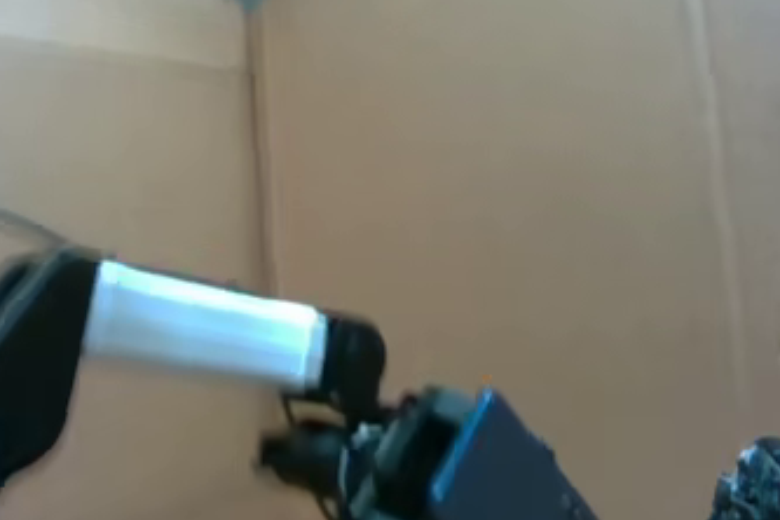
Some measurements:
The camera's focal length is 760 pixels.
- gripper advance needed to reach the phone located at (x=516, y=495) (centimeters): 25.2
- the phone located at (x=516, y=495) side relative to gripper (left/right): right
- EE-frame vertical error the phone located at (x=516, y=495) (centimeters): 26.6 down
